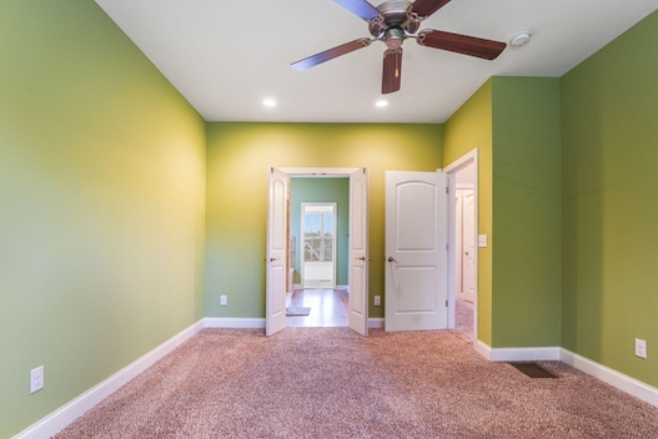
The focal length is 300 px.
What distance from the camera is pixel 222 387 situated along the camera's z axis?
2.17 meters

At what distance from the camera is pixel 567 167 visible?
2.80 metres

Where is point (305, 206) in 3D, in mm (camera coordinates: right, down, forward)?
(-597, -305, 7581)

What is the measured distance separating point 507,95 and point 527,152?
575 mm

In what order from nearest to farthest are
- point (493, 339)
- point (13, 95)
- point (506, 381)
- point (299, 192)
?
point (13, 95) → point (506, 381) → point (493, 339) → point (299, 192)

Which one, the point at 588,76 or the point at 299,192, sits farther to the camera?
the point at 299,192

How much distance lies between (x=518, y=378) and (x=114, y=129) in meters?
3.63

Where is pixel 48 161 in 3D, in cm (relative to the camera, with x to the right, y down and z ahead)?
(-154, -31, 164)

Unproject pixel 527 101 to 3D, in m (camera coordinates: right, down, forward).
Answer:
(1.88, -1.10, 2.92)

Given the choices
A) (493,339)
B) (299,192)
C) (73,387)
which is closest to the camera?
(73,387)

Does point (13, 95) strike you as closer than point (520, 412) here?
Yes

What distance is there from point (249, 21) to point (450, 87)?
2.02 m

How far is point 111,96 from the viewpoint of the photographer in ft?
7.07

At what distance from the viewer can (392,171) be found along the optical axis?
3.89 m

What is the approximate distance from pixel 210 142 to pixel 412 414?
12.1ft

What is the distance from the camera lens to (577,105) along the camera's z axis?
2.72 meters

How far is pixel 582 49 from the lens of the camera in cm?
252

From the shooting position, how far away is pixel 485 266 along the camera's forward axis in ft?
9.57

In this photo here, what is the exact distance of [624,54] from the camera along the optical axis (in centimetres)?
231

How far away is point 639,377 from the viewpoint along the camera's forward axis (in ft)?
6.80

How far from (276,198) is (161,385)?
7.36 feet

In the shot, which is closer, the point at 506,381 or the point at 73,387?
the point at 73,387

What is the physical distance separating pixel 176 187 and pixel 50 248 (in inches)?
60.1
